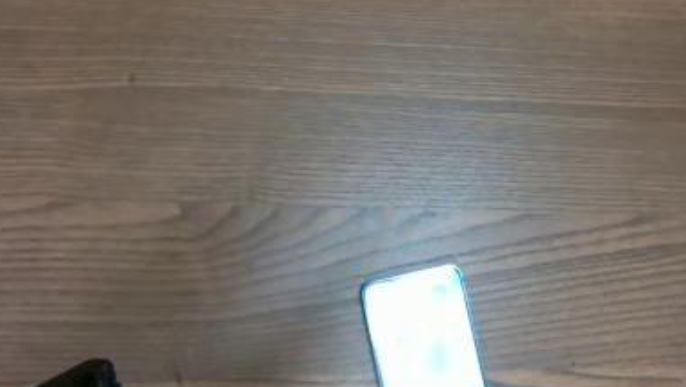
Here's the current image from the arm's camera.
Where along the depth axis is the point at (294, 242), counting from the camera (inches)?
approx. 17.1 in
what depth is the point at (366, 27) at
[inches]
approx. 18.5 in
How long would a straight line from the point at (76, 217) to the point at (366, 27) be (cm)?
approx. 25.7 cm
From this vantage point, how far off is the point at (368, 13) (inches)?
approx. 18.6 in
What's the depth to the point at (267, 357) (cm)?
approx. 41.8 cm
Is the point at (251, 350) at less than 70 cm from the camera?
yes
